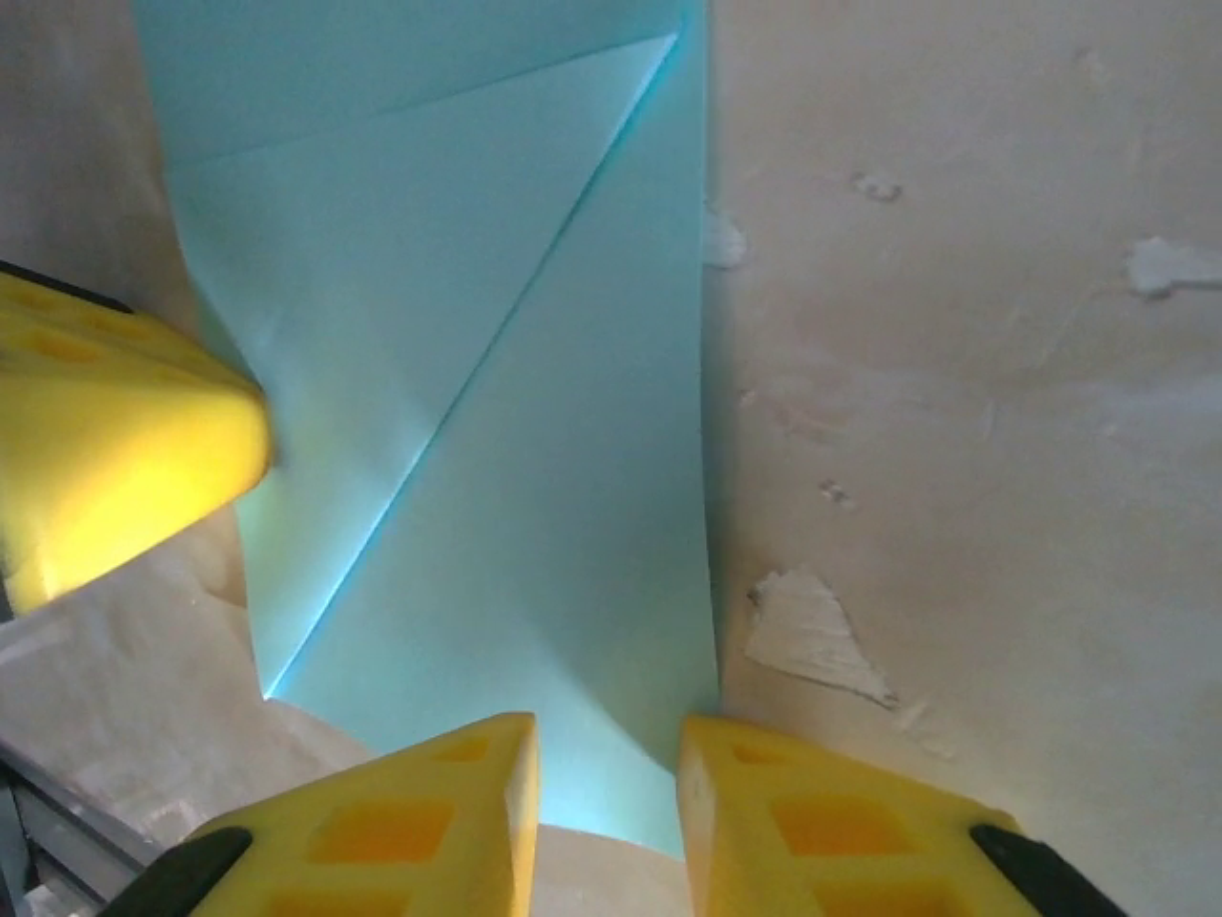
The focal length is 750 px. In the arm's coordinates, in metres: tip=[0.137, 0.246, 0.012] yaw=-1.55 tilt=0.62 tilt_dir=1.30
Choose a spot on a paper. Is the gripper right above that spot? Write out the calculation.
Paper: at (451, 285)
Going straight down, the gripper lands at: (636, 731)
Error right in the image ≈ -0.027 m
Error up in the image ≈ 0.056 m
Image right, in the arm's axes = (cos(yaw), sin(yaw)) = (cos(-1.55), sin(-1.55)) = (0.021, -1.000)
Image up, in the arm's axes = (-sin(yaw), cos(yaw)) = (1.000, 0.021)
Move = error right · image right + error up · image up = -0.027 · (0.021, -1.000) + 0.056 · (1.000, 0.021) = (0.055, 0.028) m
Target = tip + move = (0.137, 0.246) + (0.055, 0.028) = (0.192, 0.274) m
Length of the move = √(0.055² + 0.028²) = 0.062 m
Lined up (within 0.02 m)? 0.062 ≥ 0.02, so no
